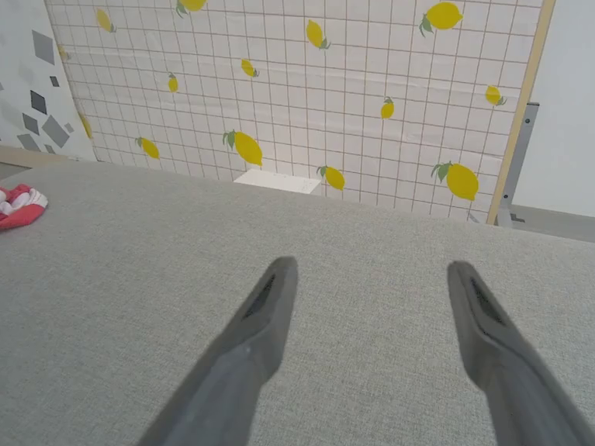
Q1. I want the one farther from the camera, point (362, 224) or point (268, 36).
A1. point (268, 36)

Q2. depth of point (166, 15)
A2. 101.2 cm

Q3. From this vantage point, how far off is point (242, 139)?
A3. 110.9 cm

